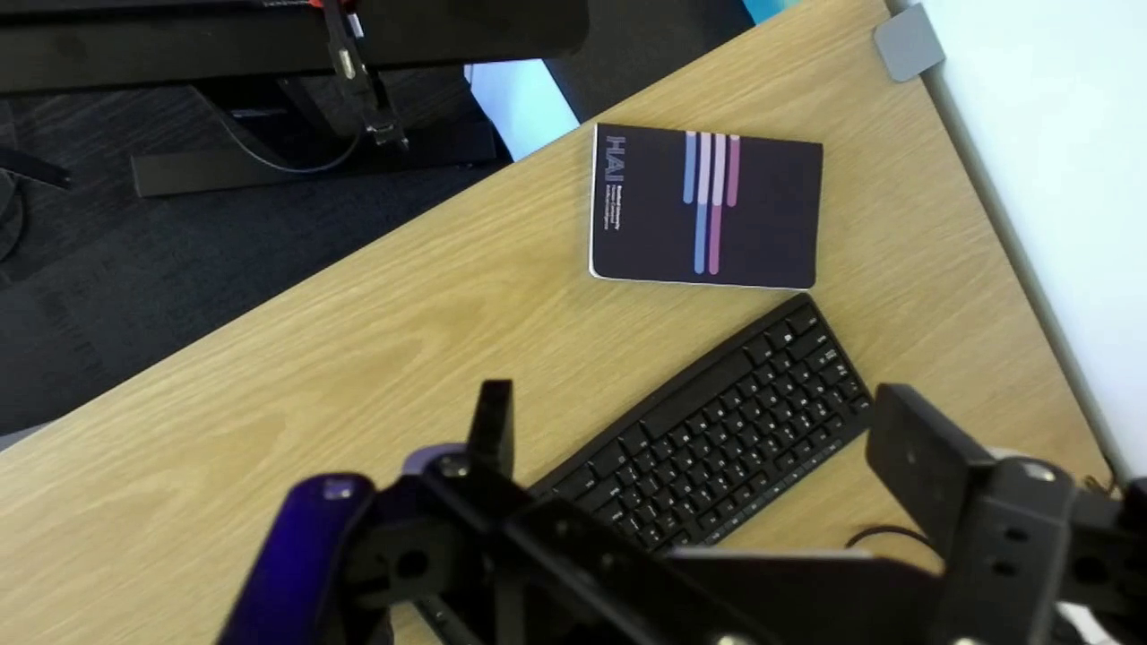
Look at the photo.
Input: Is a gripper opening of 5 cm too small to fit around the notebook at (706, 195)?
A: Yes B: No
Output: A: Yes
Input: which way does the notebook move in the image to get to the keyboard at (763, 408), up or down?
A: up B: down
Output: B: down
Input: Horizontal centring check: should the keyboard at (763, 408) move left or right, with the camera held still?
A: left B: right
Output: A: left
